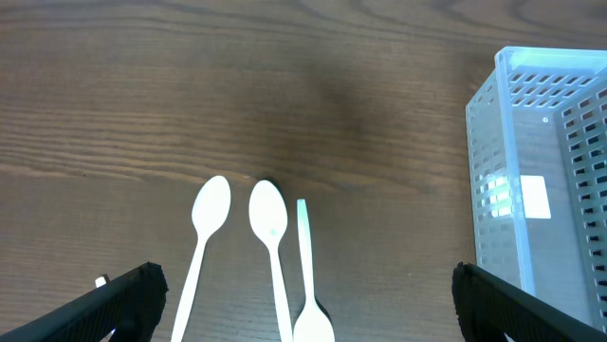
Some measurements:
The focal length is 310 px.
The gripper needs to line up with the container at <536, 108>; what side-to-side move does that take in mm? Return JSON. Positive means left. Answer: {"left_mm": -261}
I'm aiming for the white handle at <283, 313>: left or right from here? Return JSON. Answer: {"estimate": "left"}
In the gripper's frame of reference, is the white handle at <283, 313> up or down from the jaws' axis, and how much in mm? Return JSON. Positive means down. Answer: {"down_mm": 180}
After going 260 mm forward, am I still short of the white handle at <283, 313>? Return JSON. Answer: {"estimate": false}
